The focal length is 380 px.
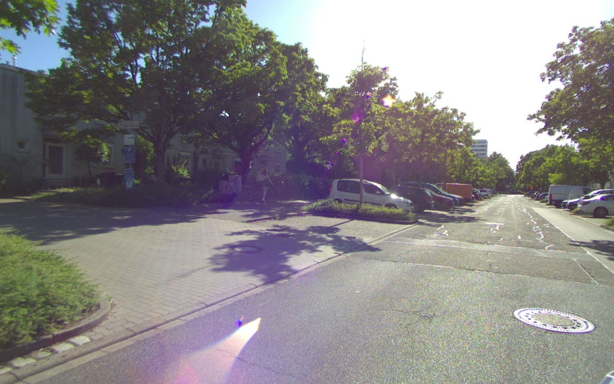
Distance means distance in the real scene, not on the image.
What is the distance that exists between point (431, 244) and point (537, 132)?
435 inches

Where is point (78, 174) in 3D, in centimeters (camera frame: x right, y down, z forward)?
(-1393, -103, 2348)

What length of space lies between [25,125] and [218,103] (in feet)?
37.5

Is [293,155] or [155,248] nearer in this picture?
[155,248]

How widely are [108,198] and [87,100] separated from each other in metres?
6.42

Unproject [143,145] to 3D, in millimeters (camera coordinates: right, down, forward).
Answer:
(-11199, -3058, 26242)

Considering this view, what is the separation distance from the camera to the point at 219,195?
61.7ft

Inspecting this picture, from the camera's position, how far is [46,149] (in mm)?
22202

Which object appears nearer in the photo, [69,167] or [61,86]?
[61,86]

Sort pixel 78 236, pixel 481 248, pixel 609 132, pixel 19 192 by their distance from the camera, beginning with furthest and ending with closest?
pixel 19 192, pixel 609 132, pixel 481 248, pixel 78 236

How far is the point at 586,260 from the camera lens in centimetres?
774

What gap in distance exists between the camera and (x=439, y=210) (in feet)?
74.7

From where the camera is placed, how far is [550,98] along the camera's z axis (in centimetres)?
1642

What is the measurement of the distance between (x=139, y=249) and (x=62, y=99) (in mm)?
11925

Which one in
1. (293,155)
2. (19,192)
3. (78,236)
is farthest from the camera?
(293,155)

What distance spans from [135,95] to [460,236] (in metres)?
14.7

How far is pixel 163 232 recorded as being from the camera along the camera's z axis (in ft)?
30.8

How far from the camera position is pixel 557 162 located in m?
46.4

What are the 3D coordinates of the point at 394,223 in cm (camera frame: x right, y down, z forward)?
(324, 112, 1396)

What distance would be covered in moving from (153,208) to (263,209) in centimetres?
426

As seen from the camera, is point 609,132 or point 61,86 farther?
point 61,86

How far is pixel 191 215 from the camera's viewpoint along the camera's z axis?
12.9 metres

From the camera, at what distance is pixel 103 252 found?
686cm
